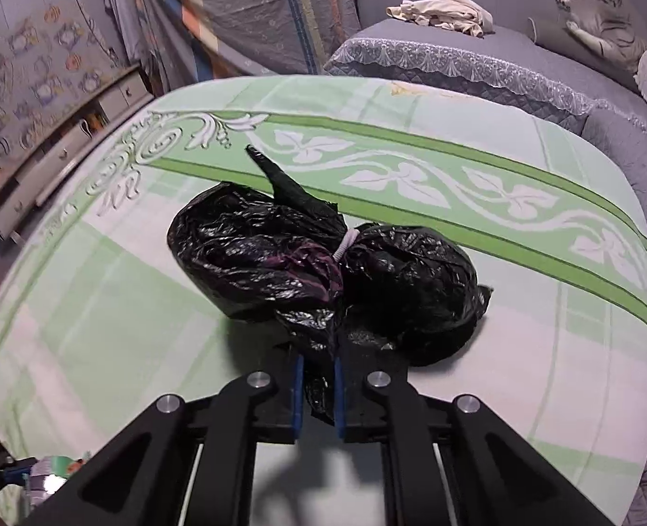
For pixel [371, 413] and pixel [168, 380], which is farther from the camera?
Pixel [168, 380].

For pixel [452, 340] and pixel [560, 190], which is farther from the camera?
Pixel [560, 190].

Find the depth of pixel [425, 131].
0.22 m.

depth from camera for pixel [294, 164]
0.22 m.

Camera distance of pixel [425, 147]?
0.21 m.

